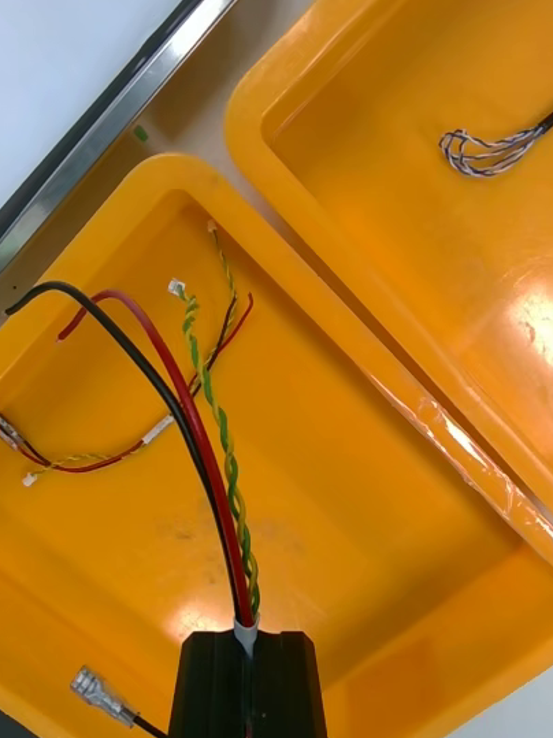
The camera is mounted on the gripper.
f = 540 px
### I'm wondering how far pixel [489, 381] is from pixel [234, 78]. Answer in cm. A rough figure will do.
22

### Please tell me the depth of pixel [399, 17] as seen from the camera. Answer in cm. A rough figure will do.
27

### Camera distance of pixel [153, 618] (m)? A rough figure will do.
0.36

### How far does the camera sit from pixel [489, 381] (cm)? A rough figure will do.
33

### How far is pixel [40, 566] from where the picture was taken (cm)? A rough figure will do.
35

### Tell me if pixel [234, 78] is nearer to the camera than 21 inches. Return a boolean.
True

